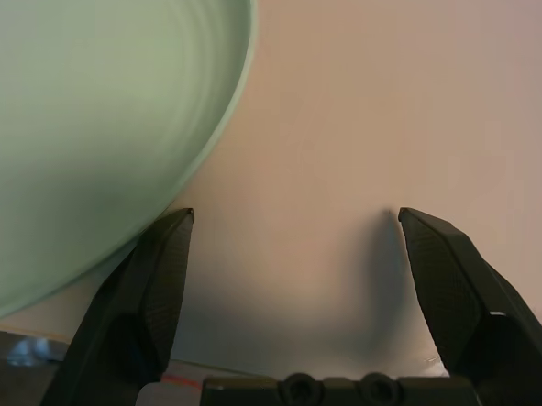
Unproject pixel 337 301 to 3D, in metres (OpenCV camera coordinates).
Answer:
(0.026, 0.038, 0.140)

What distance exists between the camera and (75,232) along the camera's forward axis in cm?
12.8

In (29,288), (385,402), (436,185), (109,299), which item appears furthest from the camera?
(436,185)

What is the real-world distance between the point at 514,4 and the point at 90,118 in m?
0.20

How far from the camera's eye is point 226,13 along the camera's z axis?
0.487ft

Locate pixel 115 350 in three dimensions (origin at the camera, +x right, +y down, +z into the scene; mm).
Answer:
(-33, 32, 77)

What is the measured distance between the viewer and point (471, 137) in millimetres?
158

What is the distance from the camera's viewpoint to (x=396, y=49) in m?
0.16

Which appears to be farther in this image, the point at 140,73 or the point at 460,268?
the point at 140,73

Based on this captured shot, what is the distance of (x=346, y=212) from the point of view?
0.482ft

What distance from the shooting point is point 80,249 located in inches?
4.96

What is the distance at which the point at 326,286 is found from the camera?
141mm

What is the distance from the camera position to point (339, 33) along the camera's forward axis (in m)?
0.16

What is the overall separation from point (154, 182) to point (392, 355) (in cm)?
11.2

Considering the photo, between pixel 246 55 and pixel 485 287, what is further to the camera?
pixel 246 55

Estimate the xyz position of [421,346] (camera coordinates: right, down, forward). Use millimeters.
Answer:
(58, 56, 140)

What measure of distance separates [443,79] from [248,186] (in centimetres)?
10.1

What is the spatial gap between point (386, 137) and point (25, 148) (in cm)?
14.4

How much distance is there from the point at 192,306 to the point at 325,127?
9.0cm

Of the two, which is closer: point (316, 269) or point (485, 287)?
point (485, 287)

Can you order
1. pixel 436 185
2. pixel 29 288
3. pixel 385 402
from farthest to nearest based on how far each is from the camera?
pixel 436 185 → pixel 29 288 → pixel 385 402

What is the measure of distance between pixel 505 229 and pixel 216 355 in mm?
128

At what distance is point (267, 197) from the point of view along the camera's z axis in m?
0.14
